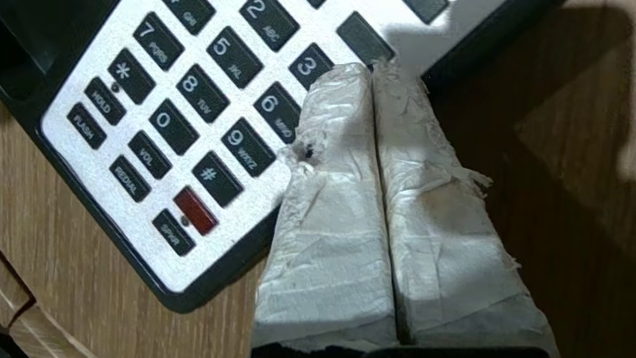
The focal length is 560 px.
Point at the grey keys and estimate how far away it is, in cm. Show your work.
Pixel: (214, 53)
Edge pixels: (216, 37), (253, 78)
Size in pixels = √((253 − 216)² + (78 − 37)²) = 55 px
Real size ≈ 1.5 cm
Distance = focal length × real size ÷ size in pixels = 560 × 1.5 ÷ 55 = 15.3 cm
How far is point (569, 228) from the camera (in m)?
0.168
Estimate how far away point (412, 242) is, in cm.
7.4
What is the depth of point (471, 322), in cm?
6.6
